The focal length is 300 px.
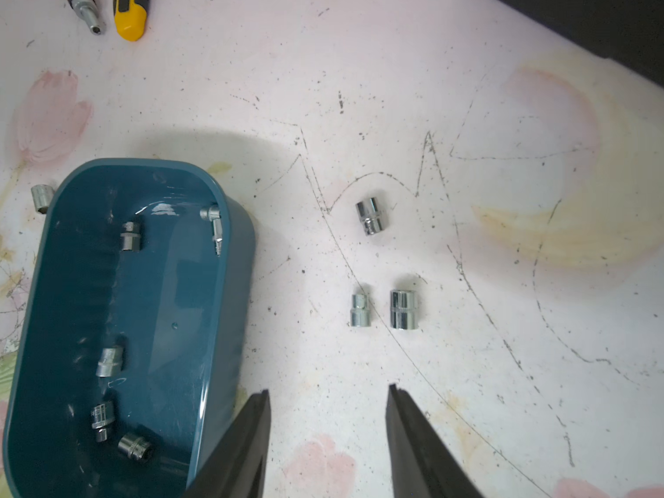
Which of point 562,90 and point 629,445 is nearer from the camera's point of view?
point 629,445

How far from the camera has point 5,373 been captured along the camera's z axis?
30.9 cm

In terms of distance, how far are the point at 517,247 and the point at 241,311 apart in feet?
0.70

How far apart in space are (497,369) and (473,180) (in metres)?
0.13

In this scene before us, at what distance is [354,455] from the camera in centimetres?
23.0

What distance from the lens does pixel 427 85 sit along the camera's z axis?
241 mm

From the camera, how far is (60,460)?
242mm

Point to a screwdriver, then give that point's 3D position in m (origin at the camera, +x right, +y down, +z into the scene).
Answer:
(82, 5), at (-0.273, -0.249, 0.308)

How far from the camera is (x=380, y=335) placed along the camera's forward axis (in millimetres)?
233

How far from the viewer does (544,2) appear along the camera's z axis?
20.8 cm

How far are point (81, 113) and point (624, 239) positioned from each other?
0.51 m

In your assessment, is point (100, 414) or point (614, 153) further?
point (100, 414)

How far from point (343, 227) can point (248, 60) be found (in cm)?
18.1

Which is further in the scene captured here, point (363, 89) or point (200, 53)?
point (200, 53)

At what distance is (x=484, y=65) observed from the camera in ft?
0.77

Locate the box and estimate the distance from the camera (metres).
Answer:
(162,301), 0.273 metres

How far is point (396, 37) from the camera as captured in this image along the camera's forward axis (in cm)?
25.0

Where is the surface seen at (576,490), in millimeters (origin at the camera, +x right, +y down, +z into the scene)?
(158, 146, 200)

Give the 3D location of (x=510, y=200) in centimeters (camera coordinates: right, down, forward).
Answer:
(13.2, -3.4, 22.2)
